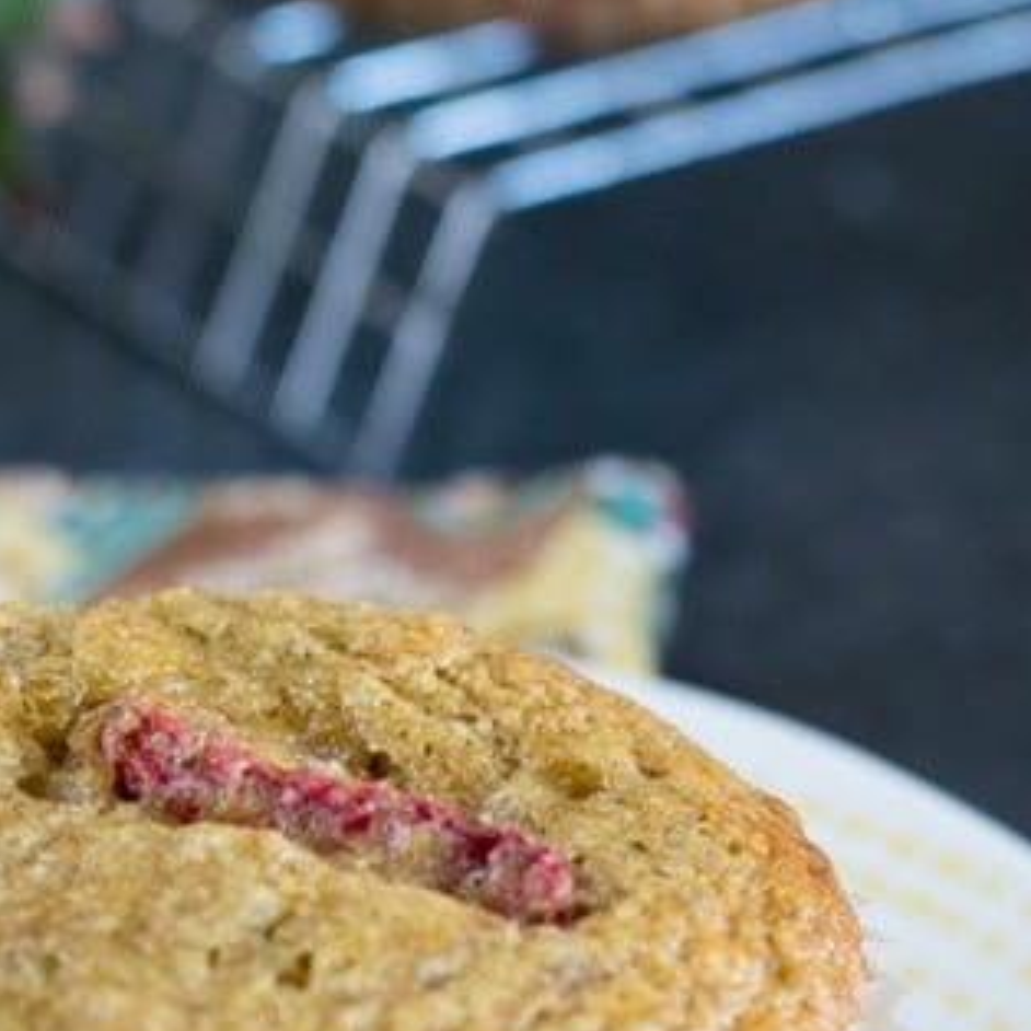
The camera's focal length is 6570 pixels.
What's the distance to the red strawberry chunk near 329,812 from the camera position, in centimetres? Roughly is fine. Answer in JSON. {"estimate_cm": 35}
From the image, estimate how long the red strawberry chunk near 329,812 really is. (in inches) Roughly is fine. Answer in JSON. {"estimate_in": 1}
